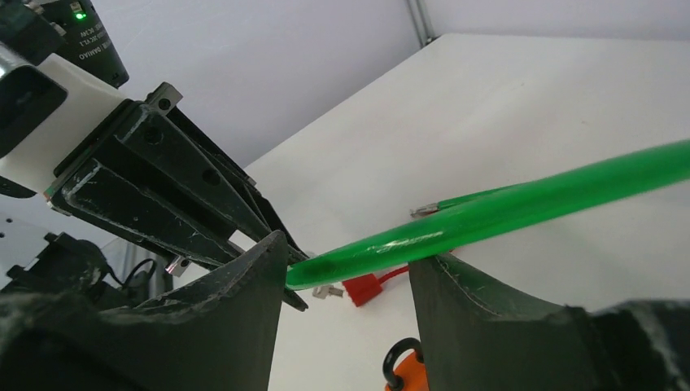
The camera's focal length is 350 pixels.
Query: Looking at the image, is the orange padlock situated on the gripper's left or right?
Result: right
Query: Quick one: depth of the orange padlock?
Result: 229 millimeters
